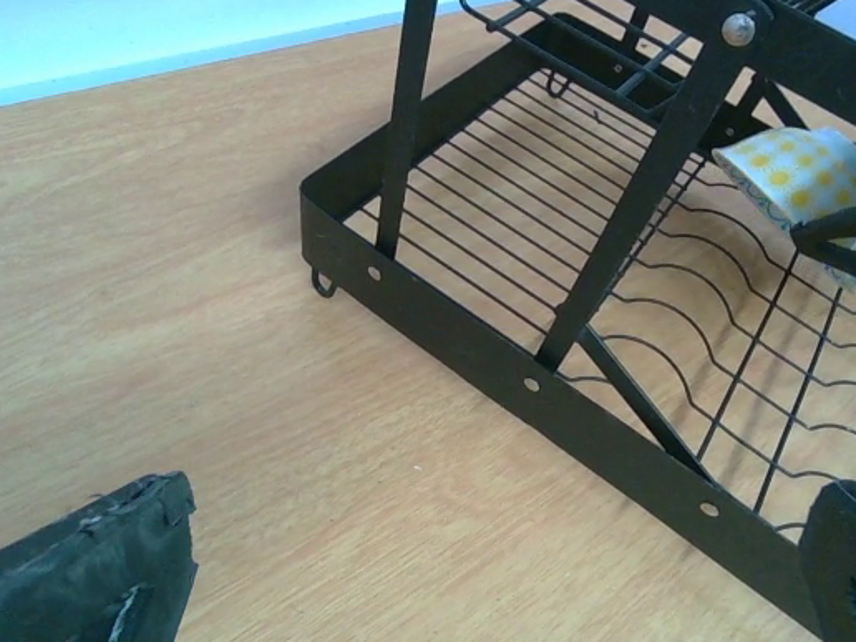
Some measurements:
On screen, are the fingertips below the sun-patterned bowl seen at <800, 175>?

Yes.

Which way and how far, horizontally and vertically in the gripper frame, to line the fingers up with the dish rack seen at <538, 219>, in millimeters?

Move the gripper 24 millimeters right and 82 millimeters down.

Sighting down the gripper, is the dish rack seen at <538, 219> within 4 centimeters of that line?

No

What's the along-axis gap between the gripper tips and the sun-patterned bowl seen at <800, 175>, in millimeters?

Estimated 277 millimeters.

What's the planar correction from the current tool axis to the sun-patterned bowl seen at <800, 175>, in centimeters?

Go 16.3 centimeters right and 2.8 centimeters down.

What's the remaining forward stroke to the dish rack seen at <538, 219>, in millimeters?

351 millimeters ahead.

